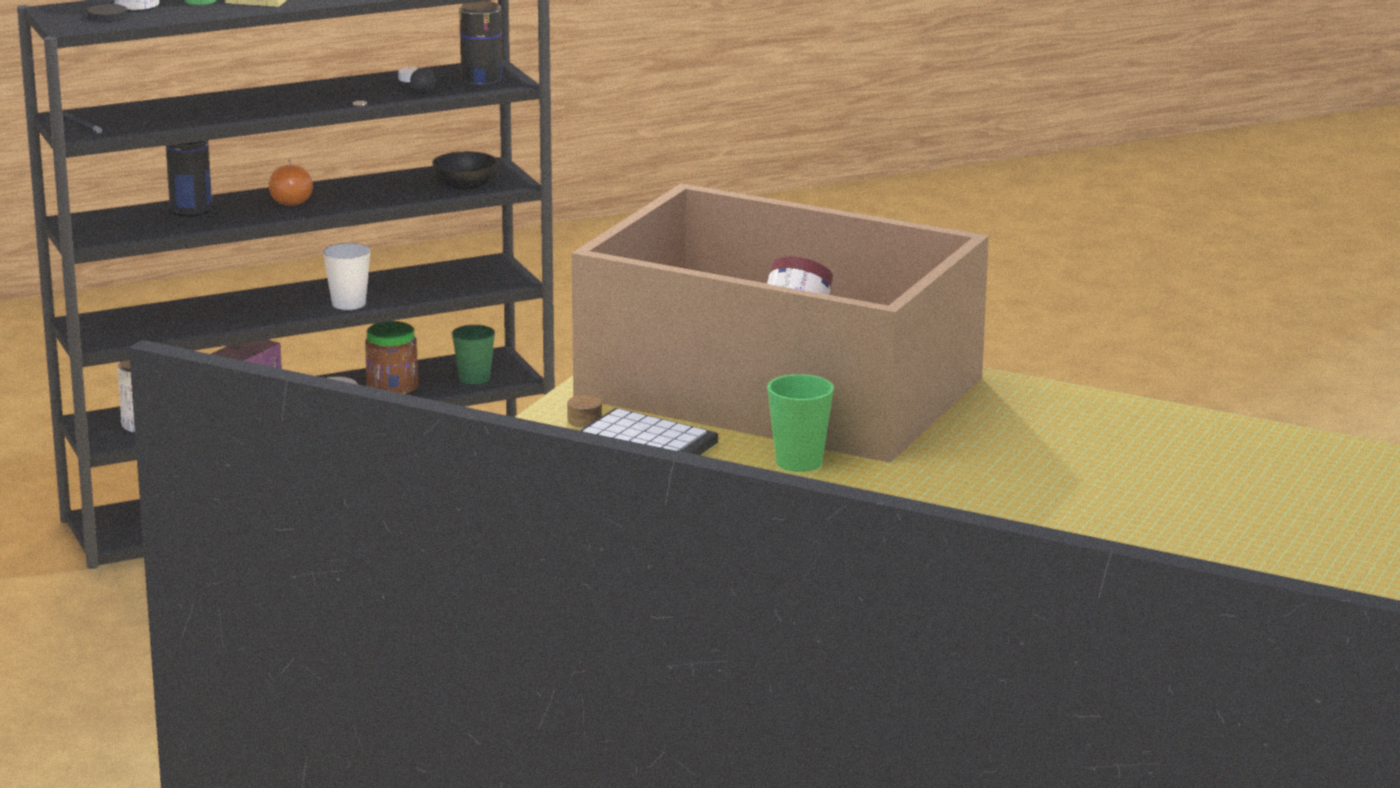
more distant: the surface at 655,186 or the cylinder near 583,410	the surface at 655,186
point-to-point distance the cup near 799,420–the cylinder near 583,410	0.26 m
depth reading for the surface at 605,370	3.31 m
